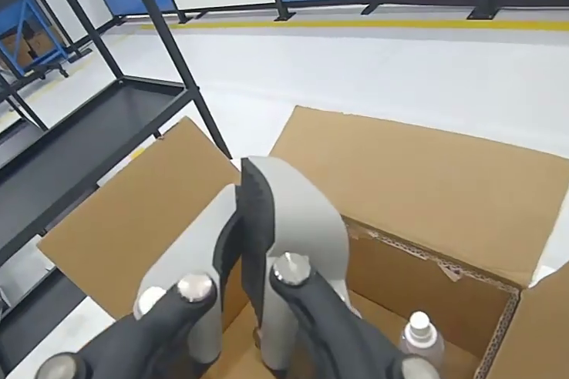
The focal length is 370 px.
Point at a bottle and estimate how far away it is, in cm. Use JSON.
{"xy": [419, 340], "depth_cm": 30.6}
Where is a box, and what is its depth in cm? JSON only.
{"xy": [449, 221], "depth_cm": 32.5}
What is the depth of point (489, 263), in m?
0.294
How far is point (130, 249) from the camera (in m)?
0.403
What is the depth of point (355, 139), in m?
0.417
